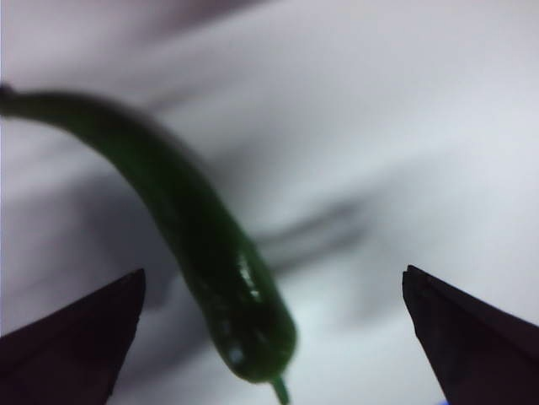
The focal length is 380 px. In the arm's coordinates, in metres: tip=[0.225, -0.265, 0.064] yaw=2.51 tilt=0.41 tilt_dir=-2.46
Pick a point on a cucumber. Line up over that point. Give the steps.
Cucumber: pixel (211, 262)
Where the gripper would land: (268, 269)
Gap right in the picture ≈ -0.023 m
Gap up in the picture ≈ 0.004 m
Picture right, in the arm's axes = (cos(yaw), sin(yaw)) = (cos(2.51), sin(2.51)) = (-0.807, 0.590)
Picture up, in the arm's axes = (-sin(yaw), cos(yaw)) = (-0.590, -0.807)
Move = gap right · picture right + gap up · picture up = -0.023 · (-0.807, 0.590) + 0.004 · (-0.590, -0.807) = (0.016, -0.017) m
Target = tip + move = (0.225, -0.265) + (0.016, -0.017) = (0.241, -0.282) m
Distance to move = √(0.016² + (-0.017)²) = 0.023 m
Already lined up (within 0.02 m)? 0.023 ≥ 0.02, so no
